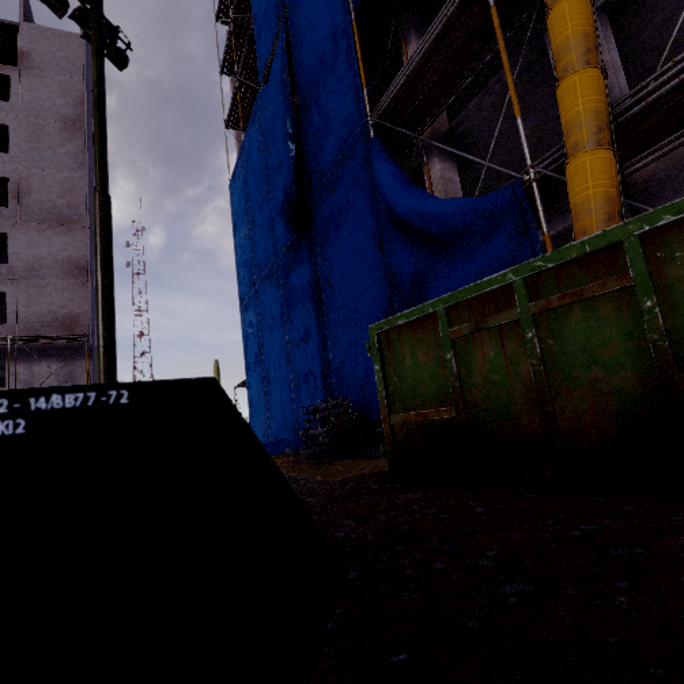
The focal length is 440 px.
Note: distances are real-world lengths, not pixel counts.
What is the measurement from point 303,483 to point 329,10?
1343 cm

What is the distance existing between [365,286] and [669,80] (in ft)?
23.4

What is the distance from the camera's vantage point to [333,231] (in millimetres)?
12977

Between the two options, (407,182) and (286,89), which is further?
(286,89)

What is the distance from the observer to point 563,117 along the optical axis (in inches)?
188

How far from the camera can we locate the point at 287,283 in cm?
1703

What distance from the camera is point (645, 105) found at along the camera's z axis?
5.23 meters

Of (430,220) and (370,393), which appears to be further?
(370,393)

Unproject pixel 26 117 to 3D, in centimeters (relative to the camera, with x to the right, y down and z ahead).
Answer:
(-2214, -1575, 2993)

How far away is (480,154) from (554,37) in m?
7.55

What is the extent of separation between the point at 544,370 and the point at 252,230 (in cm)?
2026

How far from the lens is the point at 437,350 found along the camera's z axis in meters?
4.20

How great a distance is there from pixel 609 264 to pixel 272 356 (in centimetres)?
1705

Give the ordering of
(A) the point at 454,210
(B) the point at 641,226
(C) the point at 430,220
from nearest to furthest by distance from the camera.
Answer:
1. (B) the point at 641,226
2. (A) the point at 454,210
3. (C) the point at 430,220

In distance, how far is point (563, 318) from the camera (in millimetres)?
3251

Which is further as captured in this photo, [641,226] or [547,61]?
[547,61]

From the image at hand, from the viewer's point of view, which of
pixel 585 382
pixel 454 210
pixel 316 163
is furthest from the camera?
pixel 316 163

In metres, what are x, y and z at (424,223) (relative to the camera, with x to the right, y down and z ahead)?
(1.53, -2.20, 8.14)

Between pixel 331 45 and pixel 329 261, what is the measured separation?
243 inches

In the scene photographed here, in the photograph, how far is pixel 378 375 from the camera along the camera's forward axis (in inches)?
187

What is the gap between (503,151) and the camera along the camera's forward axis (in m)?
12.3

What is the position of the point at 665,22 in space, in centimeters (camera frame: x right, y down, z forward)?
(628, -621, 872)

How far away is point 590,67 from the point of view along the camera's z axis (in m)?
4.64
